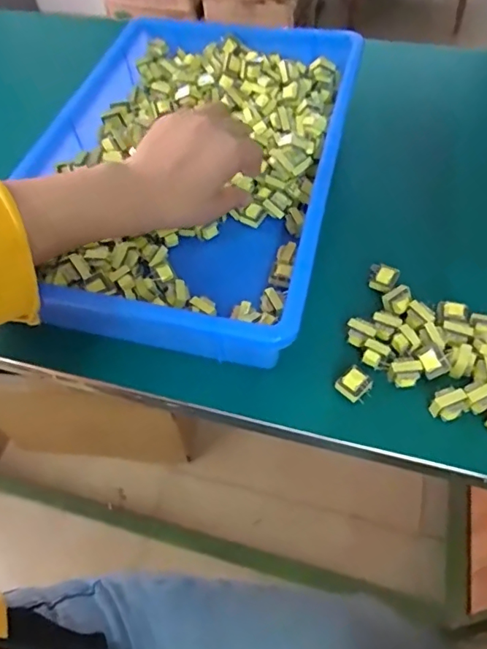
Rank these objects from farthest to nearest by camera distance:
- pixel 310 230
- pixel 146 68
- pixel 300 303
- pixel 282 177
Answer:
pixel 146 68
pixel 282 177
pixel 310 230
pixel 300 303

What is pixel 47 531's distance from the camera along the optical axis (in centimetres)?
104.2

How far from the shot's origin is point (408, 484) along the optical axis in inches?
38.03

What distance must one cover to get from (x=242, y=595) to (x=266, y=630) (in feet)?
0.12

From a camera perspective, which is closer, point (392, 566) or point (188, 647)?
point (188, 647)

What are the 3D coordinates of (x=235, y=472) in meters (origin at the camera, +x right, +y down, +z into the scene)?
(-0.016, 0.289, 1.007)

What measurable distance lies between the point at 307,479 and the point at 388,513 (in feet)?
0.53

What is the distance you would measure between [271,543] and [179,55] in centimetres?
88.2

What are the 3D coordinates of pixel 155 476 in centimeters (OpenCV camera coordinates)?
(-17.6, 30.1, 101.9)

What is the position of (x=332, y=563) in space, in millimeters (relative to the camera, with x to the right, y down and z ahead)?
(172, 459, 1005)

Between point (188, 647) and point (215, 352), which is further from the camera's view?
point (188, 647)

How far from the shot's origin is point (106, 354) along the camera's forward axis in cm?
38.7

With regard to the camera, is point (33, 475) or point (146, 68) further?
point (33, 475)

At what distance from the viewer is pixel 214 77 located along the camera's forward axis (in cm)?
49.0

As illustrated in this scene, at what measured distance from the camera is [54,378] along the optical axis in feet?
1.20

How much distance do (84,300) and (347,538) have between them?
855mm

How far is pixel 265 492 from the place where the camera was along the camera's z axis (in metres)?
1.00

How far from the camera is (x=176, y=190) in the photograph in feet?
1.08

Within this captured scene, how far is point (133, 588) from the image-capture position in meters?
0.46

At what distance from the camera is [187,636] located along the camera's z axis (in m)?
0.44

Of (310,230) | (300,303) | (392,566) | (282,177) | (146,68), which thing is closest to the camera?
(300,303)

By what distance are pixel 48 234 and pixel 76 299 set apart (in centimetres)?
4.6

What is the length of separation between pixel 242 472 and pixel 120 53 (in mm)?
769
